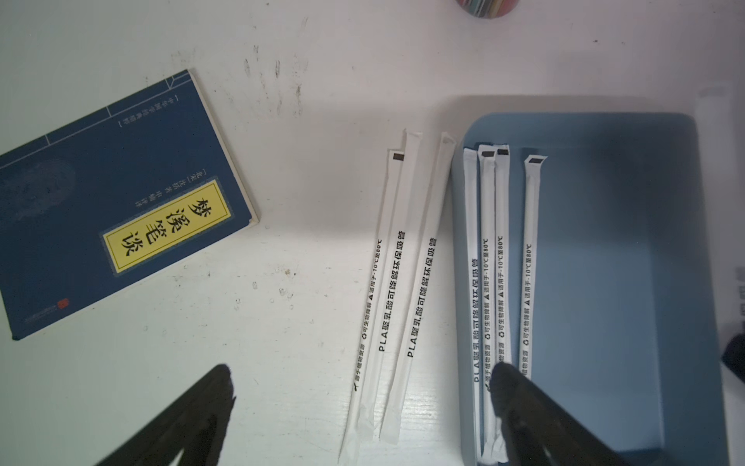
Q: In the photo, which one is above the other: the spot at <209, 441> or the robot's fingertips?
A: the robot's fingertips
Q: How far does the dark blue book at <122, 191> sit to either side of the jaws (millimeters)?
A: left by 188
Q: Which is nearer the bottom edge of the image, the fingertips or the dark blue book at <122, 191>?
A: the fingertips
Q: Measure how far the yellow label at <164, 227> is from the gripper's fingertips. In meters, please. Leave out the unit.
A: 0.193
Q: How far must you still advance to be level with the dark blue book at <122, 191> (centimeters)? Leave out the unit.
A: 12.8
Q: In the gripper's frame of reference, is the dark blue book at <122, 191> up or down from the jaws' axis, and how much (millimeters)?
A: up by 22
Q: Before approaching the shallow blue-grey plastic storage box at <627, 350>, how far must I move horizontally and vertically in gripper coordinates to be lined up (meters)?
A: right by 0.214, down by 0.092
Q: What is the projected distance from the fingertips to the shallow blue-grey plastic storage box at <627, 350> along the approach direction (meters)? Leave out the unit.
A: 0.087
